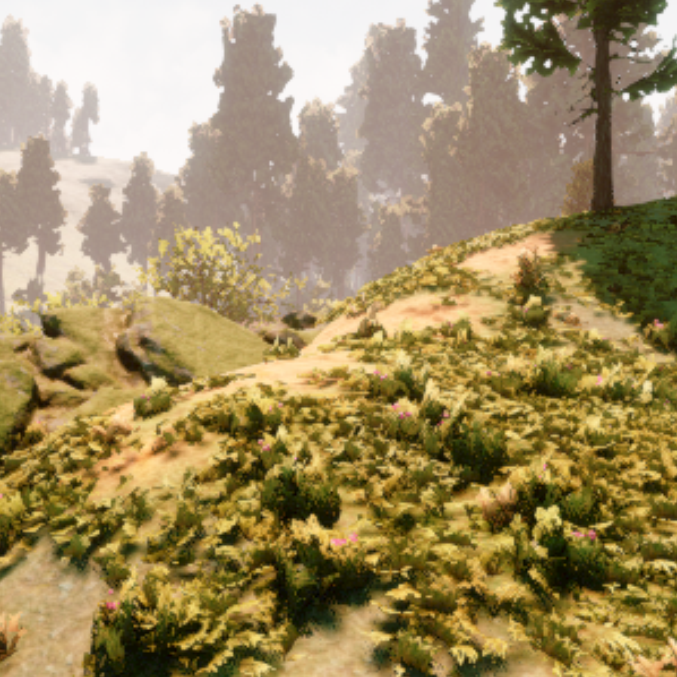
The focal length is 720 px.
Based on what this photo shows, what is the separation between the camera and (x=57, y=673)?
15.4 feet

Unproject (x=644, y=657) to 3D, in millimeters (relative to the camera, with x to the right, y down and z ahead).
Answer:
(1640, 1772, 4351)

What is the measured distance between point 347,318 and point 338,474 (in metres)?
9.85

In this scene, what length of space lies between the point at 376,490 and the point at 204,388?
13.0ft

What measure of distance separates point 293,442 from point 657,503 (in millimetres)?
2914

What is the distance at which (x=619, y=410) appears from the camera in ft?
27.1

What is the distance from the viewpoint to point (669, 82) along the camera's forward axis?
64.2 ft

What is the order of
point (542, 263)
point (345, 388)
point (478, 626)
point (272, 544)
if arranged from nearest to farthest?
point (478, 626) < point (272, 544) < point (345, 388) < point (542, 263)

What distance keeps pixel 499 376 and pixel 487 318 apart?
5.72 metres

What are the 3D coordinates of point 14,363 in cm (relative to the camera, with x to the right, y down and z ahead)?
(-470, 37, 985)

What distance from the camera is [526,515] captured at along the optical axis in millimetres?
5790

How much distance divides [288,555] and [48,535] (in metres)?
2.45

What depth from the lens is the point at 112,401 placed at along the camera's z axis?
10.3 m

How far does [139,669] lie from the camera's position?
4.63 meters

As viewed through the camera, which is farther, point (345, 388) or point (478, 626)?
point (345, 388)

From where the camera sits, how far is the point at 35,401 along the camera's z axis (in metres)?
9.75

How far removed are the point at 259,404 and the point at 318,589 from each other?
2.60 metres

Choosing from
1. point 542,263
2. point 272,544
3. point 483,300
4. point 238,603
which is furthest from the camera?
point 542,263

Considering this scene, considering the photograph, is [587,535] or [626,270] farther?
[626,270]

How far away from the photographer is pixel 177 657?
467 cm

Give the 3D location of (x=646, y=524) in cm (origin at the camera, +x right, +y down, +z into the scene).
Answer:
(212, 132, 557)

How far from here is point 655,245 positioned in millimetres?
16383

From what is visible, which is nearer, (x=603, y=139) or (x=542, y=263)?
(x=542, y=263)
